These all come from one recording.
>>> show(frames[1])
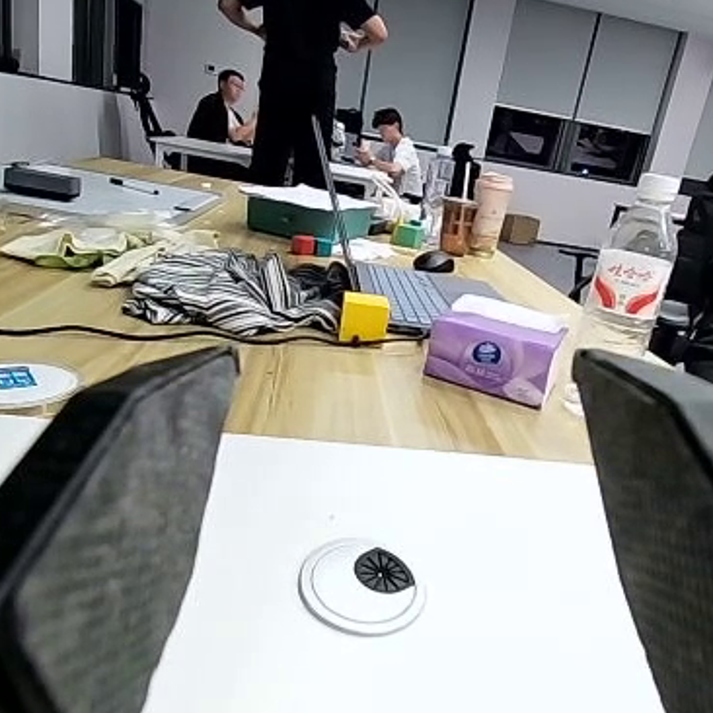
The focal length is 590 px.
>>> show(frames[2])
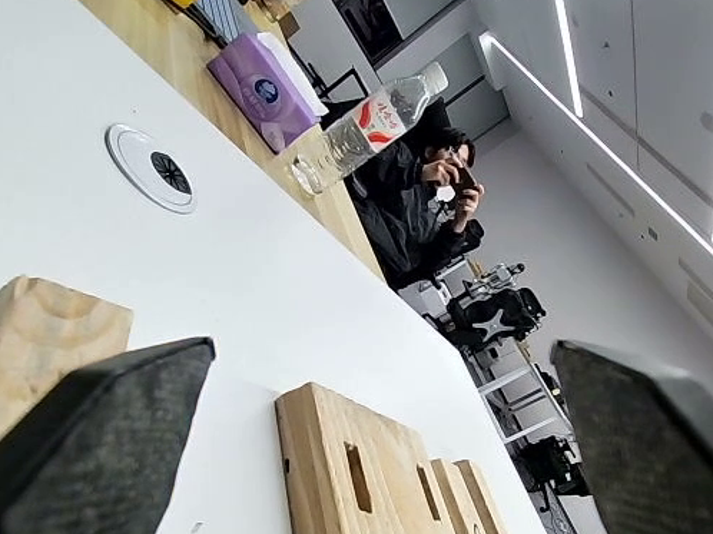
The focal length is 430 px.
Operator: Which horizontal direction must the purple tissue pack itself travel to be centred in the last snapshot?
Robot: right
